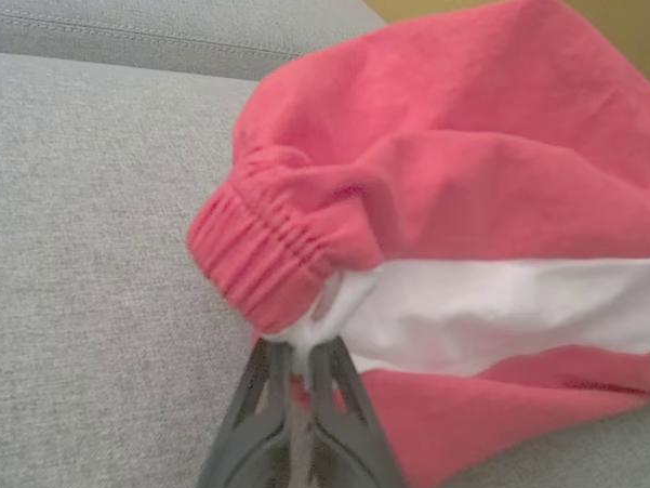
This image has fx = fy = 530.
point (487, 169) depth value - 12.3 centimeters
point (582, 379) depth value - 15.5 centimeters
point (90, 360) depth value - 14.5 centimeters
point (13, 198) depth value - 18.6 centimeters
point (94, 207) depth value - 19.5 centimeters
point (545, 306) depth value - 13.4 centimeters
